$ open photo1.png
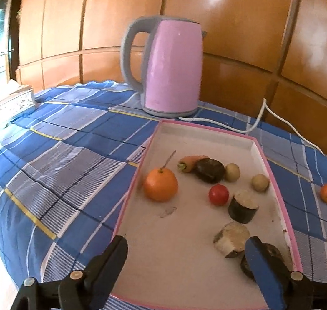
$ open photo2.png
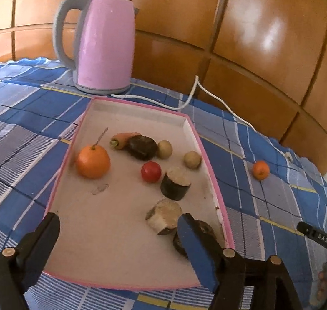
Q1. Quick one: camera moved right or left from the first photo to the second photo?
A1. right

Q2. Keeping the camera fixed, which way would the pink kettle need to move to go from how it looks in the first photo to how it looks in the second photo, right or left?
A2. left

